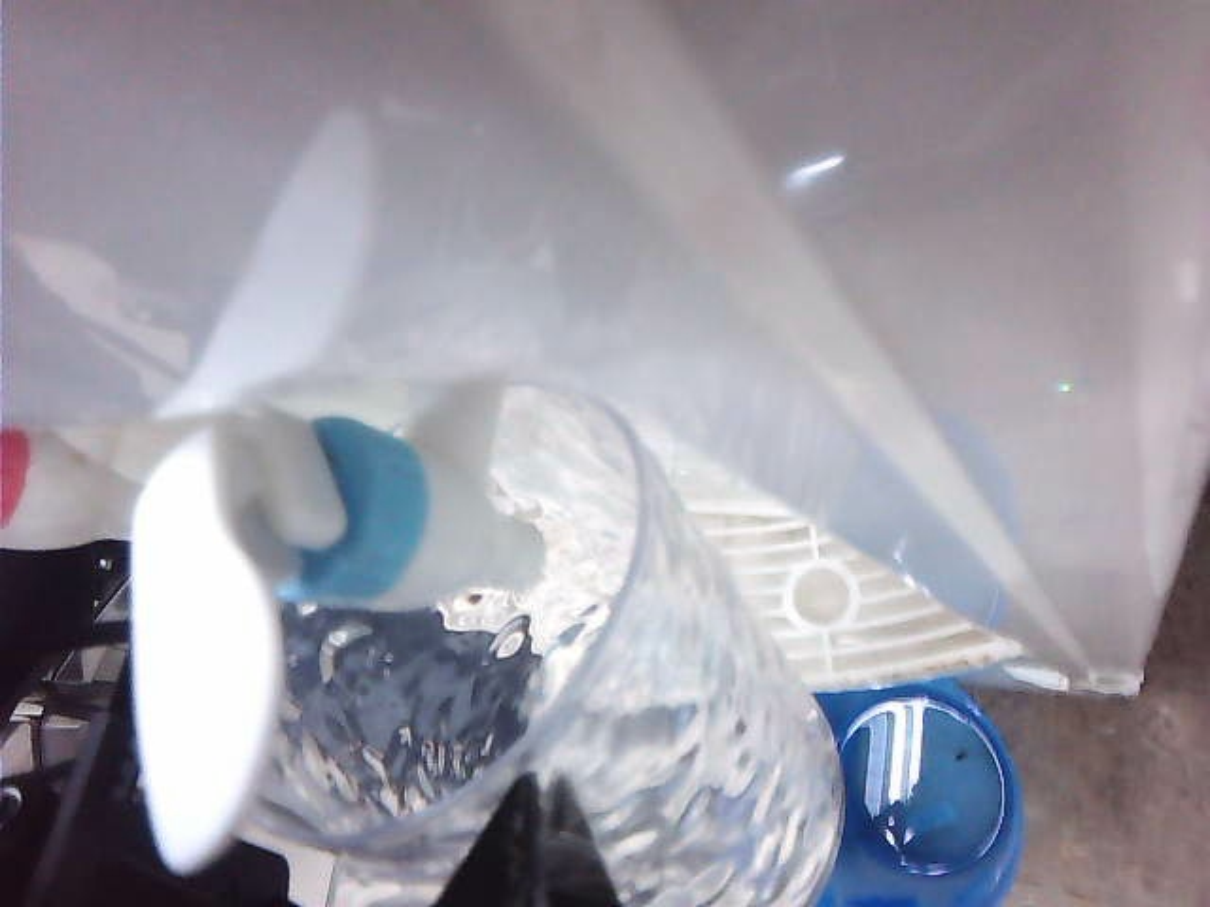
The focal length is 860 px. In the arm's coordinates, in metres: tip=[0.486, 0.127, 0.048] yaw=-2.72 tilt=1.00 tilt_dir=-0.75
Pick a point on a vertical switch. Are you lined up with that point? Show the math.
Vertical switch: pixel (199, 662)
Where the gripper would land, going straight down: (739, 778)
Error right in the image ≈ -0.013 m
Error up in the image ≈ 0.012 m
Image right, in the arm's axes = (cos(yaw), sin(yaw)) = (cos(-2.72), sin(-2.72)) = (-0.912, -0.409)
Image up, in the arm's axes = (-sin(yaw), cos(yaw)) = (0.409, -0.912)
Move = error right × image right + error up × image up = -0.013 × (-0.912, -0.409) + 0.012 × (0.409, -0.912) = (0.017, -0.006) m
New position = tip + move = (0.486, 0.127) + (0.017, -0.006) = (0.503, 0.121) m
Distance to move = √(0.017² + (-0.006)²) = 0.018 m
Lined up (within 0.02 m)? 0.018 < 0.02, so yes
